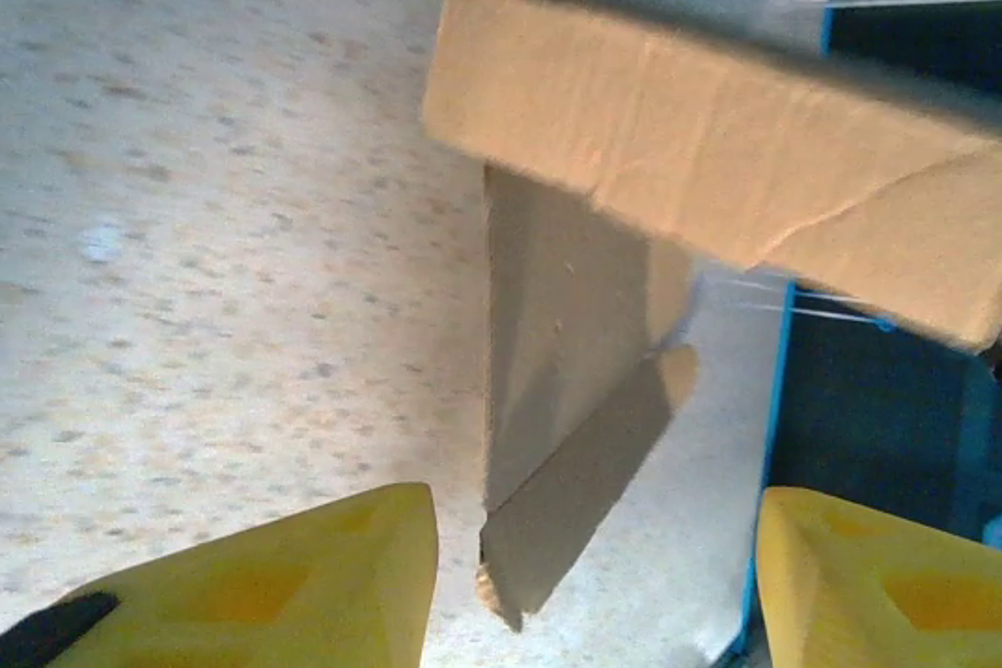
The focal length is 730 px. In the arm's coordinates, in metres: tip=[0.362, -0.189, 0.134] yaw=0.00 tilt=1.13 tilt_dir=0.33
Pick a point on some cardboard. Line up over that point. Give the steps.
Cardboard: pixel (650, 139)
Spot straight below the gripper: (66, 377)
Gap right in the picture ≈ 0.072 m
Gap up in the picture ≈ 0.048 m
Picture right, in the arm's axes = (cos(yaw), sin(yaw)) = (cos(0.00), sin(0.00)) = (1.000, 0.000)
Picture up, in the arm's axes = (-sin(yaw), cos(yaw)) = (0.000, 1.000)
Move = gap right × picture right + gap up × picture up = 0.072 × (1.000, 0.000) + 0.048 × (0.000, 1.000) = (0.072, 0.048) m
Target = tip + move = (0.362, -0.189) + (0.072, 0.048) = (0.434, -0.141) m
Distance to move = √(0.072² + 0.048²) = 0.087 m
Lined up already (within 0.02 m)? 0.087 ≥ 0.02, so no
